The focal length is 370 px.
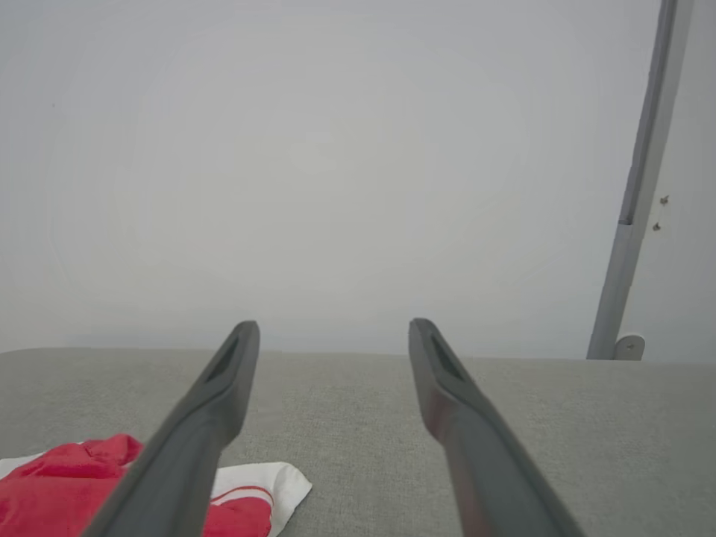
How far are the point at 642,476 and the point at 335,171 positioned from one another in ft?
1.391

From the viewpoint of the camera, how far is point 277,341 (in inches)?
23.88

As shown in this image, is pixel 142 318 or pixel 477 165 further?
pixel 142 318

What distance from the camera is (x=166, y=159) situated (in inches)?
19.52

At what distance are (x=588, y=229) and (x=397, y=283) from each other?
256 millimetres

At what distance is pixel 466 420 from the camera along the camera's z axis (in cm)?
7.4

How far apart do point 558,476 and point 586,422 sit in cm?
7.1

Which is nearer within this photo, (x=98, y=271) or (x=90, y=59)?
(x=90, y=59)

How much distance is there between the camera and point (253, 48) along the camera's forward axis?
17.25 inches

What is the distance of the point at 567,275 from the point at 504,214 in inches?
4.99

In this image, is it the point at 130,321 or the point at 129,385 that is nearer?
the point at 129,385

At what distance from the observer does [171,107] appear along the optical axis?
1.538 ft

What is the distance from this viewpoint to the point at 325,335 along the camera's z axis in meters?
0.595

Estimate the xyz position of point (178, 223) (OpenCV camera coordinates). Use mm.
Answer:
(-270, -68, 534)

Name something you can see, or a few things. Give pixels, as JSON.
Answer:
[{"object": "garment", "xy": [68, 485]}]

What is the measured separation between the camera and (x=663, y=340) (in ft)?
2.017

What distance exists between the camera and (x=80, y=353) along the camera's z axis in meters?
0.482

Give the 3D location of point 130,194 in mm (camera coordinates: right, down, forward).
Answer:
(-338, -111, 519)
